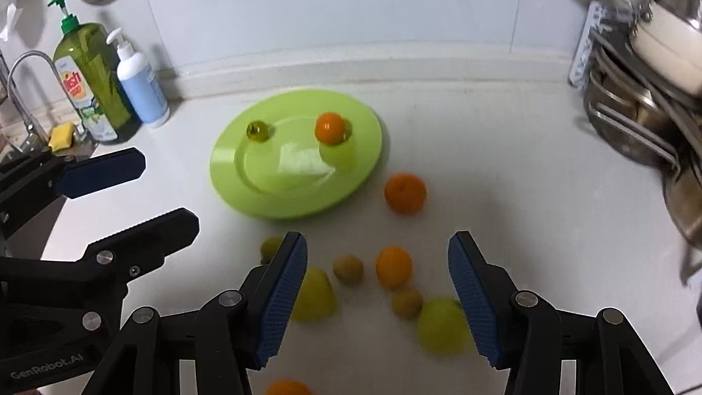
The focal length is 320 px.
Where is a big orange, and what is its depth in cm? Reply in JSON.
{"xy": [406, 194], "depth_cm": 30.4}
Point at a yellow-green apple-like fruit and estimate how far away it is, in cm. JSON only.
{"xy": [442, 323], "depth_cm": 20.5}
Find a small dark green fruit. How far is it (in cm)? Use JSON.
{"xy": [256, 130], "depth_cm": 39.2}
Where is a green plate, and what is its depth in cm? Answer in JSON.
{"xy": [250, 179], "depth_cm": 35.6}
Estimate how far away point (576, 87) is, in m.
0.477
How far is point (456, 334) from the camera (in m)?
0.199
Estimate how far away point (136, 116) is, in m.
0.441
